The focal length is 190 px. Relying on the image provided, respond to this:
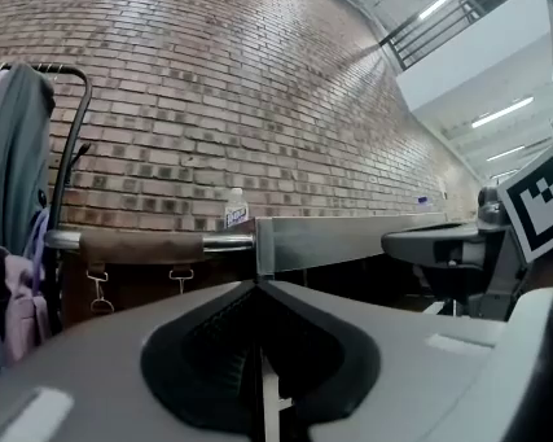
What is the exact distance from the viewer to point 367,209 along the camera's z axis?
3.972 ft

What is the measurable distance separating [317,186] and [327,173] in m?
0.117

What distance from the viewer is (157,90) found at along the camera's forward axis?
1.991 ft

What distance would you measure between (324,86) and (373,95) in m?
0.827

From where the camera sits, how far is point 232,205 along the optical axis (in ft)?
1.725

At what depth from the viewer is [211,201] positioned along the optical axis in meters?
0.701

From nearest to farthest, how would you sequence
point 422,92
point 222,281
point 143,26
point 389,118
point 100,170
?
point 222,281 → point 100,170 → point 143,26 → point 389,118 → point 422,92

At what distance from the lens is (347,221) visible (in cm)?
34.6

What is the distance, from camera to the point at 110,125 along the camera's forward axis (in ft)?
1.678

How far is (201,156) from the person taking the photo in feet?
2.277

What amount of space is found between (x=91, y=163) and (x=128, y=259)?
1.918ft

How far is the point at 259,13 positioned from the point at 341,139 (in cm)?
118.7

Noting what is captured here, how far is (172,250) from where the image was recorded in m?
0.221

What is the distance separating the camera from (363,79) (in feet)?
5.216

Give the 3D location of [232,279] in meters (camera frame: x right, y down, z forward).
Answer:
(-0.063, 0.086, 0.280)

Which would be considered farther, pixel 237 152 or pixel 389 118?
pixel 389 118

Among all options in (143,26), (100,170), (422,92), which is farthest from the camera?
(422,92)

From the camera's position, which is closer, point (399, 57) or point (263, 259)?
point (263, 259)

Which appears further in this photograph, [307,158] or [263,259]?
[307,158]

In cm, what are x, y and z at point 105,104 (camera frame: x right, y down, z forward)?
(-65.0, -42.4, 49.6)

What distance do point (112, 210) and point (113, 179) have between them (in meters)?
0.108

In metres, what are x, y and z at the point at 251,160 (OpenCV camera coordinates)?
(-0.105, -0.263, 0.812)

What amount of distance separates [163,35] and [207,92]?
44.0 cm
